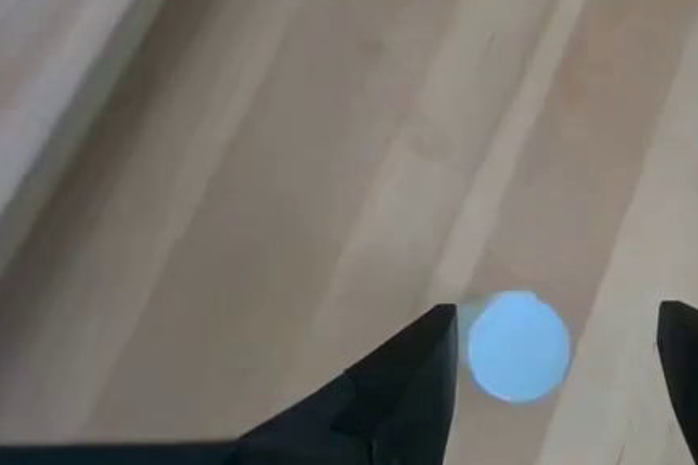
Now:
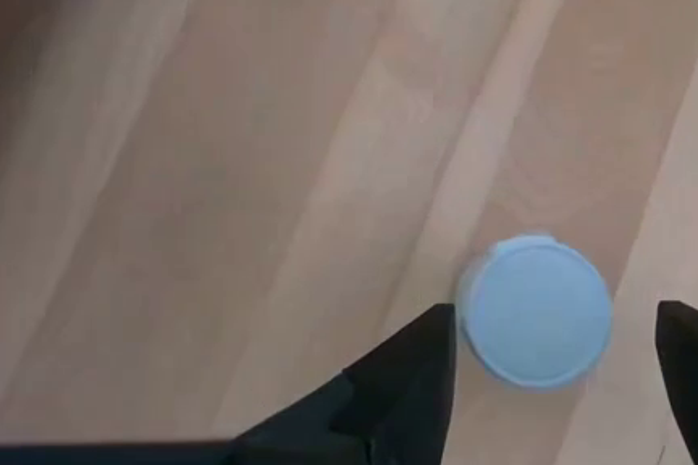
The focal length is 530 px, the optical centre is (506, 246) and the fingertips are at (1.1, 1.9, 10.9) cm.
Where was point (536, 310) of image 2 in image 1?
[525, 343]
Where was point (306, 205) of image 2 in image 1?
[340, 254]
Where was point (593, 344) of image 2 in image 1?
[561, 368]
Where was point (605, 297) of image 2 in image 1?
[565, 332]
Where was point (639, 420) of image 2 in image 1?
[600, 431]
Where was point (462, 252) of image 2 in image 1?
[464, 291]
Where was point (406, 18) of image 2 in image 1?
[424, 108]
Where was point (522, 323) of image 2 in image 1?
[514, 353]
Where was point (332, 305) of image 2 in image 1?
[358, 335]
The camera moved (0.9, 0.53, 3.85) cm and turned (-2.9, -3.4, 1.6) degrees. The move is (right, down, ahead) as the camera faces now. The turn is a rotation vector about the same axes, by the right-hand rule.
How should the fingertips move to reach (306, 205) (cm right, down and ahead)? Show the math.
Match in image 1: (340, 254)
Lens distortion: small
With the camera's turn undone = (340, 254) rotated by (2.9, 3.4, -1.6) degrees = (374, 231)
Parallax in x = 374 - 306 = 68 px
Pixels from centre = 374 - 506 = -132 px
Depth = (focal length · move right - pixels from centre · move ahead) / parallax = (530 · 0.9 - (-132) · 3.85) / 68 = (477 - (-508.2)) / 68 = 985.2 / 68 = 14.5 cm
Right of the camera = (x - centre x) · depth / focal length = (306 - 506) · 14.5 / 530 = -5.5 cm
Down from the camera = (y - centre y) · depth / focal length = (205 - 246) · 14.5 / 530 = -1.1 cm
From the fingertips = (right, down, depth) - fingertips = (-5.5, -1.1, 14.5) - (1.1, 1.9, 10.9) = (-6.6, -3.0, 3.6) cm
Would closing now pinch that exact spot? no
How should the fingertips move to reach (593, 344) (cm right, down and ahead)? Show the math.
Match in image 1: (561, 368)
Lens distortion: small
With the camera's turn undone = (561, 368) rotated by (2.9, 3.4, -1.6) degrees = (595, 339)
Parallax in y = 339 - 344 = -5 px, too small to triangulate
Estimated depth ≈ 9.7 cm
Right of the camera = (x - centre x) · depth / focal length = (593 - 506) · 9.7 / 530 = 1.6 cm
Down from the camera = (y - centre y) · depth / focal length = (344 - 246) · 9.7 / 530 = 1.8 cm
From the fingertips = (right, down, depth) - fingertips = (1.6, 1.8, 9.7) - (1.1, 1.9, 10.9) = (0.5, -0.1, -1.2) cm
Would closing now pinch that exact spot? yes
